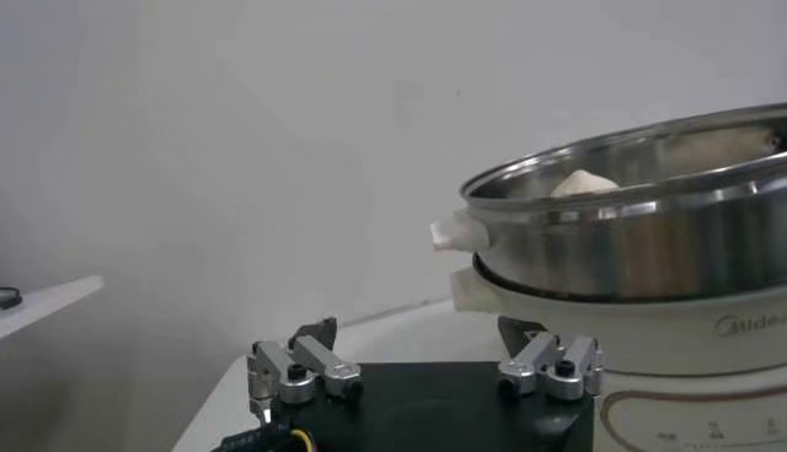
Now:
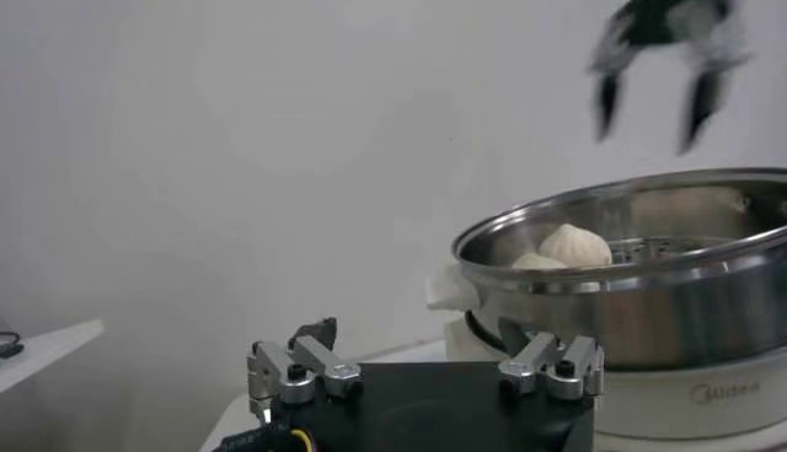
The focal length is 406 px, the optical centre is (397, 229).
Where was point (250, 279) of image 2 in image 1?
[253, 236]
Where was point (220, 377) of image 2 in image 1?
[225, 335]
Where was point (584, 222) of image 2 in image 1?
[599, 169]
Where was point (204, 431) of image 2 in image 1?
[210, 388]
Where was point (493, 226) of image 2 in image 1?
[504, 174]
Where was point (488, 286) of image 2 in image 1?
[499, 224]
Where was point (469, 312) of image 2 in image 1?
[476, 256]
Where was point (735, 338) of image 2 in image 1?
[763, 265]
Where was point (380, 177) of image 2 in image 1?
[386, 131]
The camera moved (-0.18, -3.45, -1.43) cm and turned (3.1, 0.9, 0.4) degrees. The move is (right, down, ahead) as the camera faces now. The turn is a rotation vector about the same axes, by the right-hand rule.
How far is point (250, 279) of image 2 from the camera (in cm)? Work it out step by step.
Match in image 1: (253, 236)
Lens distortion: small
Corrected for the turn = (253, 236) rotated by (-3.1, -0.9, -0.4) degrees = (246, 259)
Disparity in y = 259 - 279 = -20 px
Pixels from centre = 259 - 229 = 30 px
Depth = (focal length · move down - pixels from centre · move ahead) / disparity = (406 · (-3.45) - 30 · (-1.43)) / (-20) = (-1400.7 - (-42.9)) / (-20) = -1357.8 / (-20) = 67.9 cm
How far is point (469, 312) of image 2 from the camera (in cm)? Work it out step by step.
Match in image 1: (476, 256)
Lens distortion: small
Corrected for the turn = (476, 256) rotated by (-3.1, -0.9, -0.4) degrees = (470, 278)
Disparity in y = 278 - 312 = -34 px
Pixels from centre = 278 - 229 = 49 px
Depth = (focal length · move down - pixels from centre · move ahead) / disparity = (406 · (-3.45) - 49 · (-1.43)) / (-34) = (-1400.7 - (-70.07)) / (-34) = -1330.63 / (-34) = 39.1 cm
